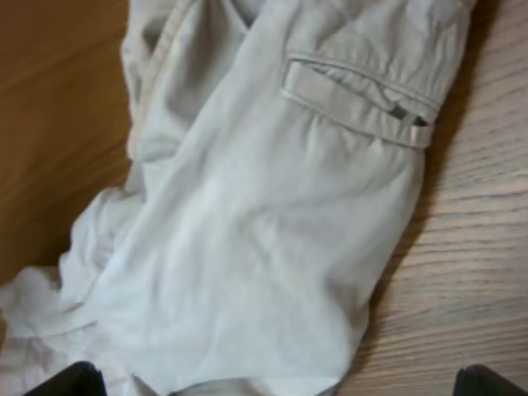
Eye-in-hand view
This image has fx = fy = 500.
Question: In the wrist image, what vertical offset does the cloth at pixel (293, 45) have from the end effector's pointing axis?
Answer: Roughly 1.8 inches up.

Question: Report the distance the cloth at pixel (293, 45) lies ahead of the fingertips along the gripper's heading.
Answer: 6.2 inches more.

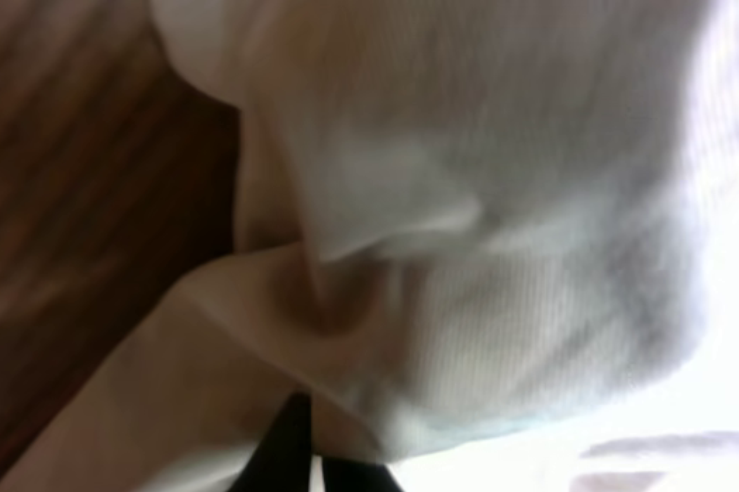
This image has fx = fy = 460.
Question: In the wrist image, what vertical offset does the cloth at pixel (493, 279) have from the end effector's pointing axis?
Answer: Roughly 1.0 inches up.

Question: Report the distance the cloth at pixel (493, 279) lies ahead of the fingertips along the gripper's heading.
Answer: 0.4 inches more.

